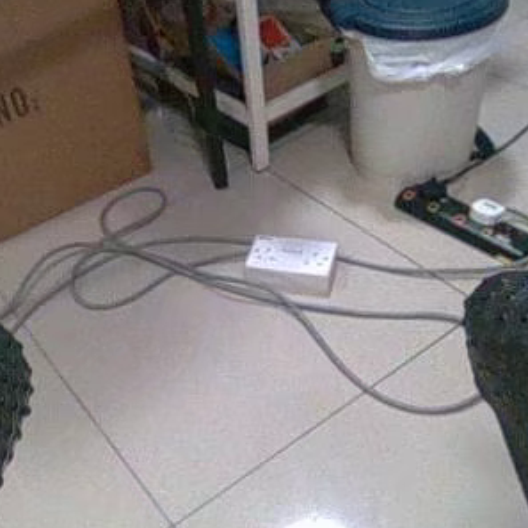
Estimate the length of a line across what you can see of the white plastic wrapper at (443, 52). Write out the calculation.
Physical span ≈ 19.8 cm
Opposite edges: (366, 57), (496, 49)
Apparent span = √((496 - 366)² + (57 - 49)²) = 130 px
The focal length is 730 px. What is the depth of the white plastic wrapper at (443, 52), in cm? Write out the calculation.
Distance from the camera = focal length · physical span / apparent span = 730 · 19.8 / 130 = 111.2 cm
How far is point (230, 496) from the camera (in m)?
0.913
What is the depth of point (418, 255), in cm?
115.9
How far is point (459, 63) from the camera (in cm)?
109.6
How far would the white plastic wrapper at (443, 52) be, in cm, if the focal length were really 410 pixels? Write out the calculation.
Distance from the camera = focal length · physical span / apparent span = 410 · 19.8 / 130 = 62.4 cm
